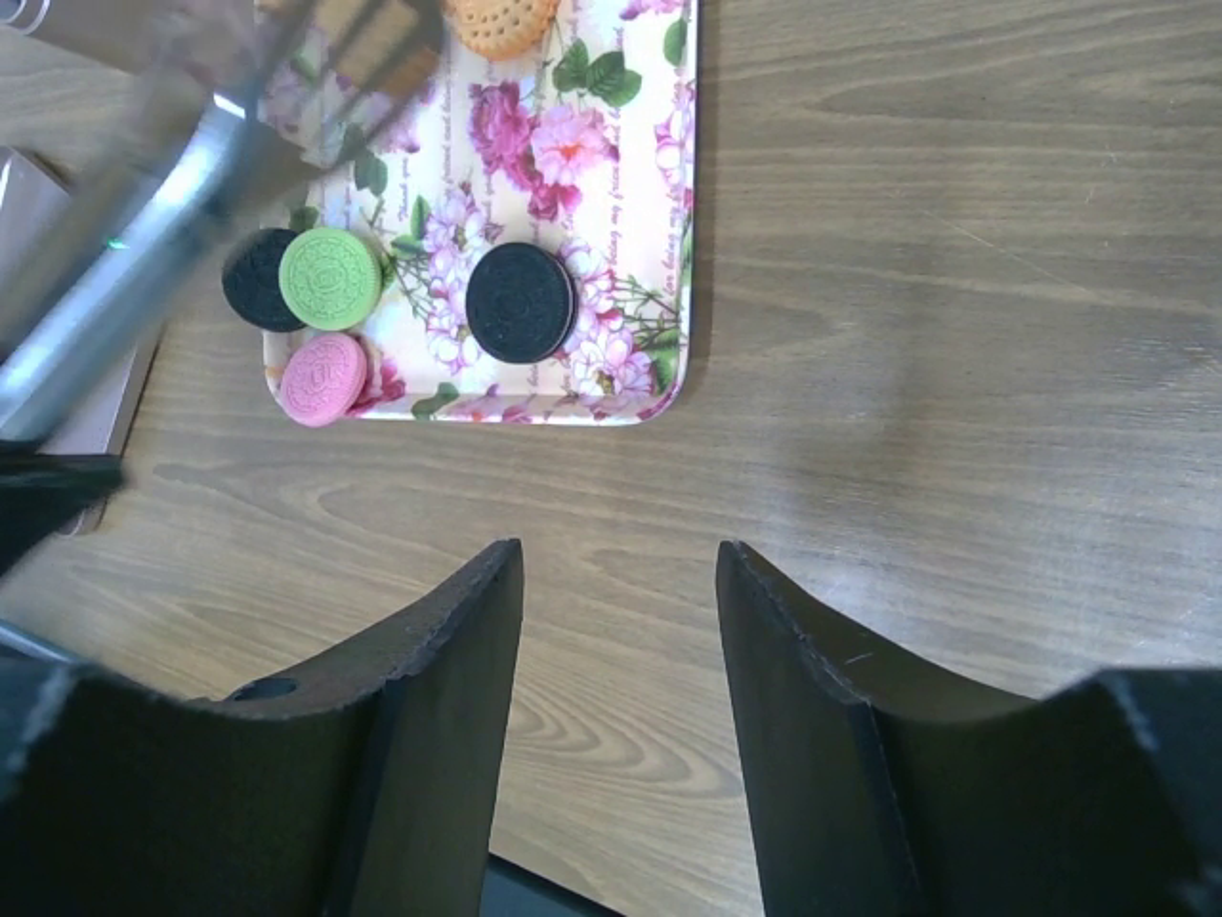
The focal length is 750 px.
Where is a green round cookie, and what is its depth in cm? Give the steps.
Location: (329, 268)
Edge pixels: (279, 278), (380, 278)
Apparent size = 380 - 279 = 101 px
Physical size ~ 4.6 cm
Distance from the camera = focal length * physical size / apparent size = 750 * 4.6 / 101 = 34.2 cm
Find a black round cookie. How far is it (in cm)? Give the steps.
Location: (520, 291)
Edge pixels: (521, 243), (521, 363)
Apparent size = 363 - 243 = 120 px
Physical size ~ 4.5 cm
Distance from the camera = focal length * physical size / apparent size = 750 * 4.5 / 120 = 28.1 cm
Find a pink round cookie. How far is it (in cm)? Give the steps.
Location: (325, 373)
Edge pixels: (301, 423), (345, 334)
Apparent size = sqrt((345 - 301)**2 + (423 - 334)**2) = 99 px
Physical size ~ 4.4 cm
Distance from the camera = focal length * physical size / apparent size = 750 * 4.4 / 99 = 33.3 cm
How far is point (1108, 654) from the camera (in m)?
0.221
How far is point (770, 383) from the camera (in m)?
0.260
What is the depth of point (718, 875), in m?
0.284
